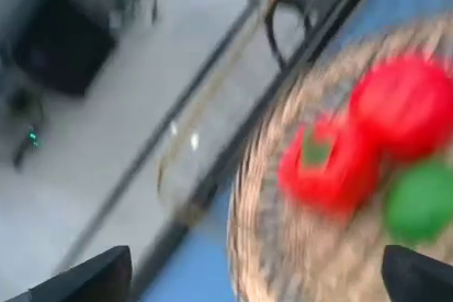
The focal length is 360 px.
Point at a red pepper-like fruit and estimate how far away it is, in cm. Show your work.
Location: (406, 102)
Edges: (373, 68), (448, 143)
Size in the image = √((448 − 373)² + (143 − 68)²) = 106 px
Actual size ≈ 7.7 cm
Depth = focal length × actual size ÷ size in the image = 360 × 7.7 ÷ 106 = 26.2 cm
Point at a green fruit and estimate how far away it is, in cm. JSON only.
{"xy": [423, 200], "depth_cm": 24.2}
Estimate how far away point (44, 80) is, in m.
1.99
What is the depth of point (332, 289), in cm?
29.9
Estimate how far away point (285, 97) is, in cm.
38.6
